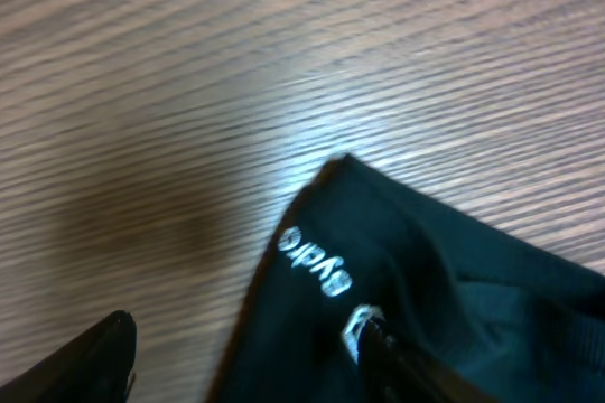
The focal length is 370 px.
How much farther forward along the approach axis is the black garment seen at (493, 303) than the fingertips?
31 millimetres.

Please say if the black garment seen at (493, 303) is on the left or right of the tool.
Going by the photo, right.

